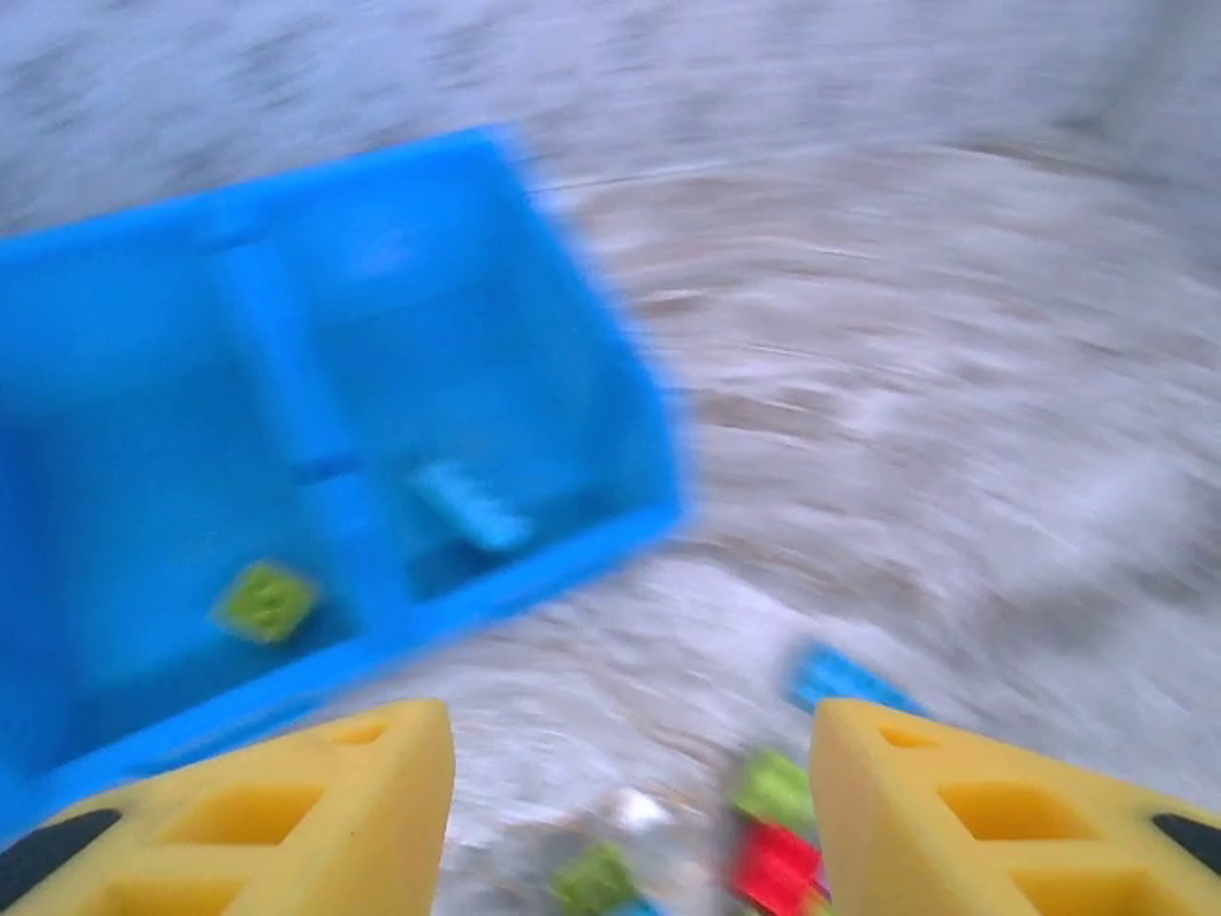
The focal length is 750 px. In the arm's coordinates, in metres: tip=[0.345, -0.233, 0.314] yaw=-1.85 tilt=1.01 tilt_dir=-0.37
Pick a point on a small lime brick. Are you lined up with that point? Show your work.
Small lime brick: pixel (269, 600)
Spot straight below the gripper: (543, 871)
Gap right in the picture ≈ -0.139 m
Gap up in the picture ≈ 0.112 m
Picture right, in the arm's axes = (cos(yaw), sin(yaw)) = (cos(-1.85), sin(-1.85)) = (-0.276, -0.961)
Picture up, in the arm's axes = (-sin(yaw), cos(yaw)) = (0.961, -0.276)
Move = gap right × picture right + gap up × picture up = -0.139 × (-0.276, -0.961) + 0.112 × (0.961, -0.276) = (0.146, 0.103) m
Target = tip + move = (0.345, -0.233) + (0.146, 0.103) = (0.491, -0.130) m
Length of the move = √(0.146² + 0.103²) = 0.179 m
Lined up (within 0.02 m)? 0.179 ≥ 0.02, so no
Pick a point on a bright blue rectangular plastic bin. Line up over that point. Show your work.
Bright blue rectangular plastic bin: pixel (166, 447)
Spot straight below the gripper: (543, 871)
Gap right in the picture ≈ -0.222 m
Gap up in the picture ≈ 0.204 m
Picture right, in the arm's axes = (cos(yaw), sin(yaw)) = (cos(-1.85), sin(-1.85)) = (-0.276, -0.961)
Picture up, in the arm's axes = (-sin(yaw), cos(yaw)) = (0.961, -0.276)
Move = gap right × picture right + gap up × picture up = -0.222 × (-0.276, -0.961) + 0.204 × (0.961, -0.276) = (0.257, 0.157) m
Target = tip + move = (0.345, -0.233) + (0.257, 0.157) = (0.602, -0.076) m
Length of the move = √(0.257² + 0.157²) = 0.301 m
Lined up before the move (within 0.02 m)? 0.301 ≥ 0.02, so no
